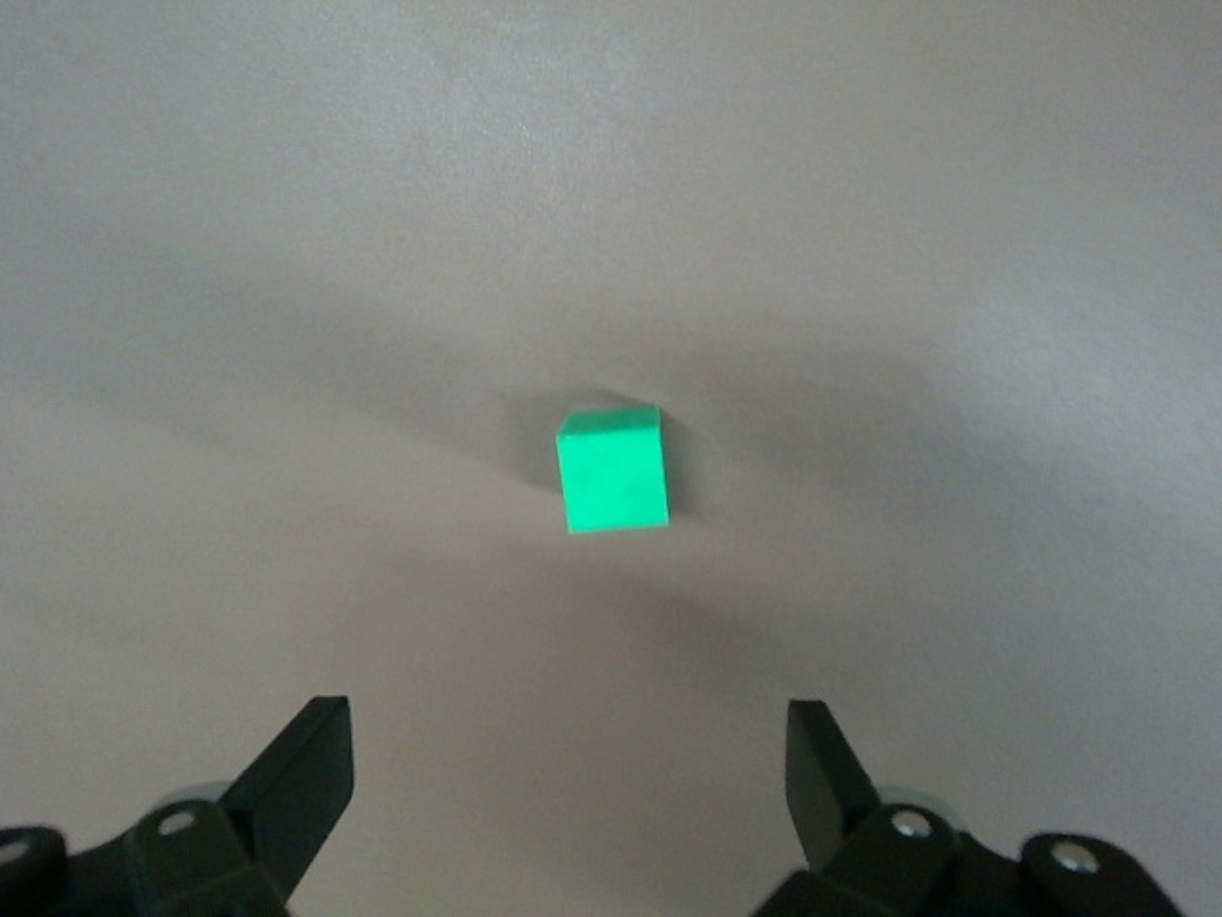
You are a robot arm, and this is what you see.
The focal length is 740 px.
The estimated width of the green cube seen at (x=611, y=476) is 35 mm.
The range from the camera to the green cube seen at (x=611, y=476) is 243 mm.
